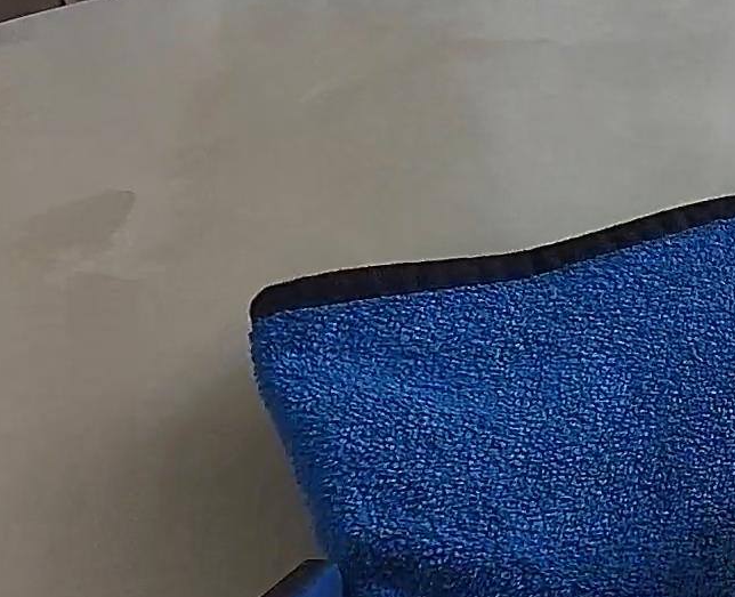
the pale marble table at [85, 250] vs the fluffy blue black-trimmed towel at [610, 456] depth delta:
11.2 centimeters.
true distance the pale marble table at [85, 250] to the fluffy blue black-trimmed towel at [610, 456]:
19.5 centimeters.
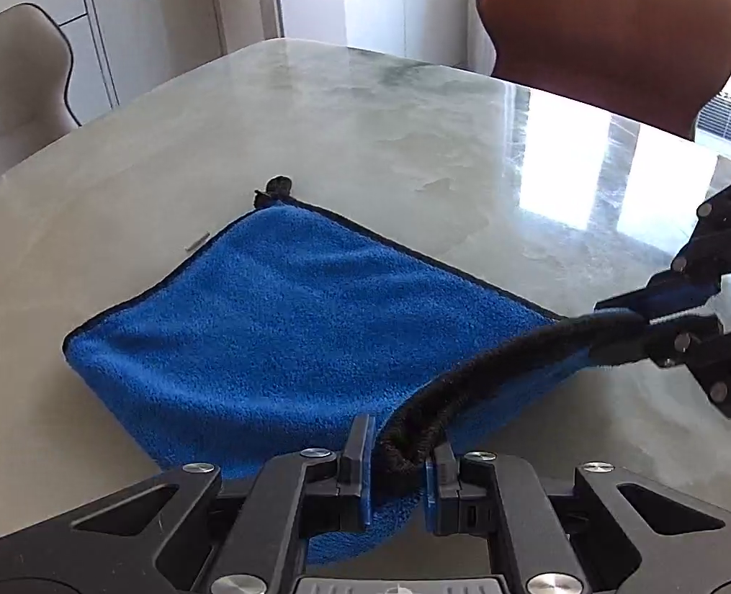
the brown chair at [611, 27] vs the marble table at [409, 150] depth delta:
33.7 centimeters.
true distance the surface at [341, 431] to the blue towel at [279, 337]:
7.1 centimeters.
